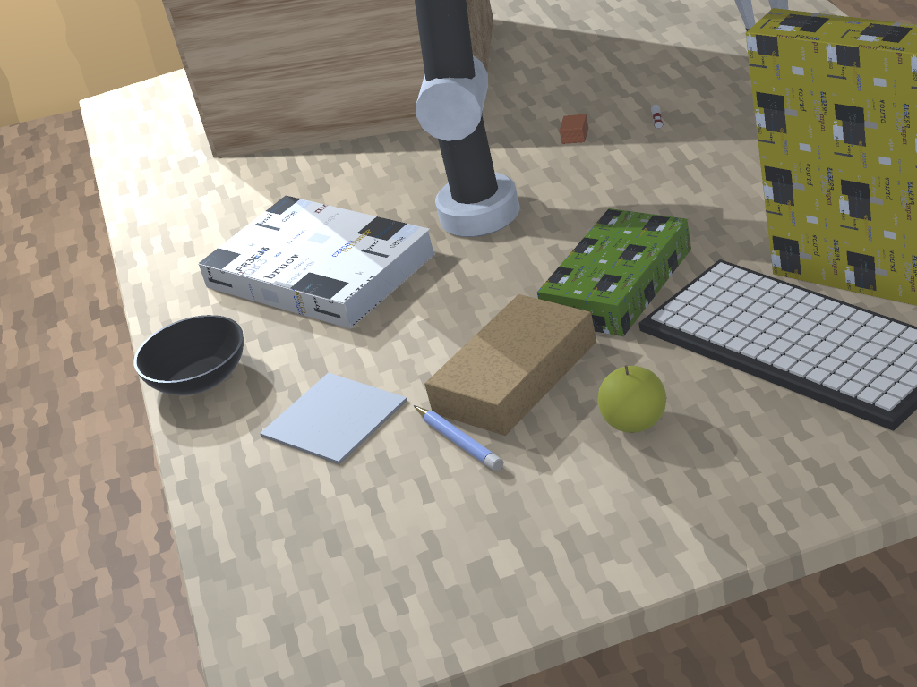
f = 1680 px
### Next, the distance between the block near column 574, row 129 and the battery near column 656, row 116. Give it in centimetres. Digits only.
10

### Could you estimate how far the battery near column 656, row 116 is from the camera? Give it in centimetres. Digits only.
204

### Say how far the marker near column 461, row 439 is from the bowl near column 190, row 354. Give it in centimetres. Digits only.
38

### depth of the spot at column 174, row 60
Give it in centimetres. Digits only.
413

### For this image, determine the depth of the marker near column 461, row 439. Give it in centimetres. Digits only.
160

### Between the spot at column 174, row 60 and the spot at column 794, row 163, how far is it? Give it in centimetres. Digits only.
275

